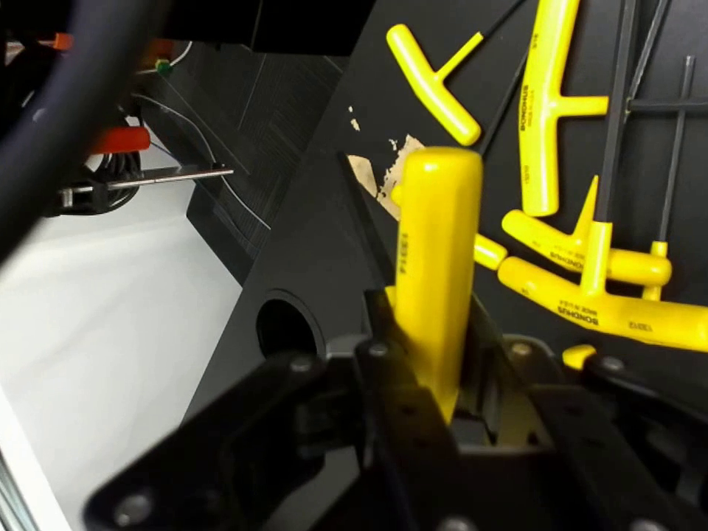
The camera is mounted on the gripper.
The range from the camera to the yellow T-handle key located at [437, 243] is 14 cm.
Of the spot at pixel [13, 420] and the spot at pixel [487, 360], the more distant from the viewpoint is the spot at pixel [13, 420].
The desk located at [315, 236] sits 40 cm from the camera.
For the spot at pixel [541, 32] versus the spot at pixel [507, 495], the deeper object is the spot at pixel [541, 32].
